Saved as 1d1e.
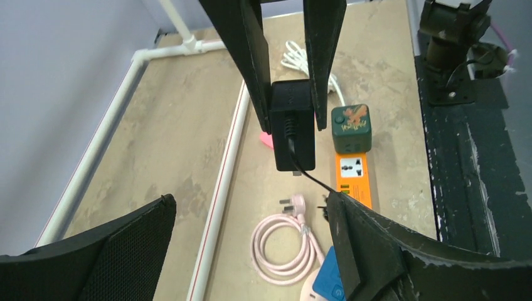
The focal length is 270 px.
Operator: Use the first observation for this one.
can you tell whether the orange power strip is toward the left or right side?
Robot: Right
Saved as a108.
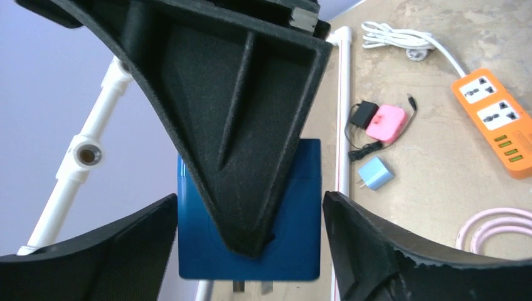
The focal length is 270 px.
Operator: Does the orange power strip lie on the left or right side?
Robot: Right
